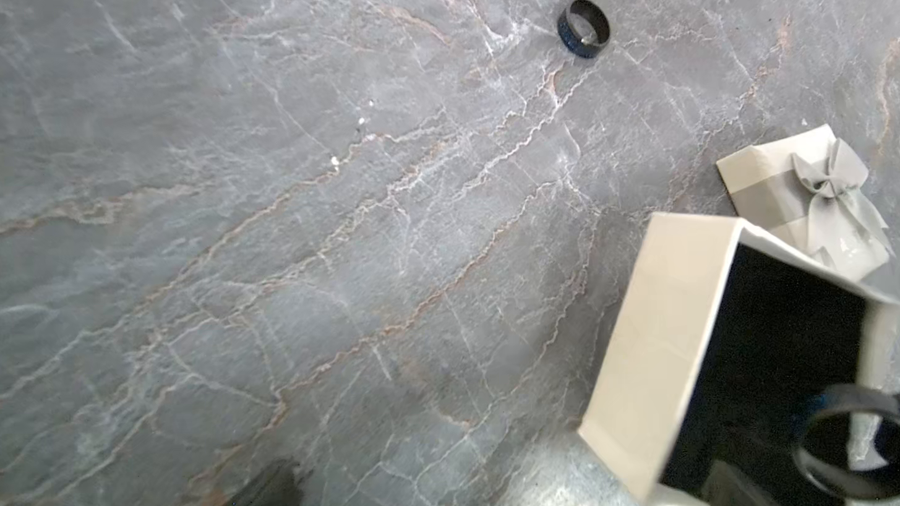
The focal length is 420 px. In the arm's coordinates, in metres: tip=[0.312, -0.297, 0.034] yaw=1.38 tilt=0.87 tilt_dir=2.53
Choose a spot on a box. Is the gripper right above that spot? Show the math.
Box: pixel (706, 336)
Spot straight below the gripper: (461, 463)
Error right in the image ≈ 0.041 m
Error up in the image ≈ 0.029 m
Image right, in the arm's axes = (cos(yaw), sin(yaw)) = (cos(1.38), sin(1.38)) = (0.190, 0.982)
Image up, in the arm's axes = (-sin(yaw), cos(yaw)) = (-0.982, 0.190)
Move = error right × image right + error up × image up = 0.041 × (0.190, 0.982) + 0.029 × (-0.982, 0.190) = (-0.021, 0.046) m
Goal = tip + move = (0.312, -0.297) + (-0.021, 0.046) = (0.291, -0.251) m
Distance to move = √((-0.021)² + 0.046²) = 0.051 m
Lined up (within 0.02 m)? 0.051 ≥ 0.02, so no
